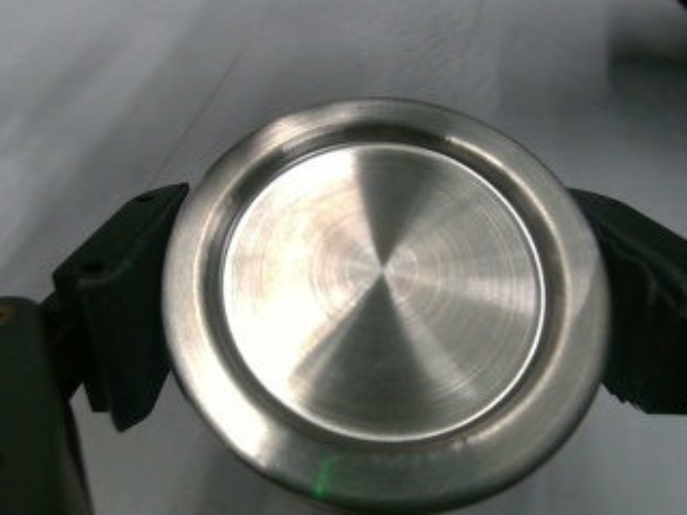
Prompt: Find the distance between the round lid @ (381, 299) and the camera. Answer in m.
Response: about 0.075 m

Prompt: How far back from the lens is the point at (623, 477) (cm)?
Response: about 12.5 cm

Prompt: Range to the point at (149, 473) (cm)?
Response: about 11.5 cm

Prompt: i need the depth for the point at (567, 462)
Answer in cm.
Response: about 12.5 cm

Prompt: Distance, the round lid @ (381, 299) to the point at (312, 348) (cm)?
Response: about 1.3 cm

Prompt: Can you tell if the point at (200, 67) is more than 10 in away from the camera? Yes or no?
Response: no

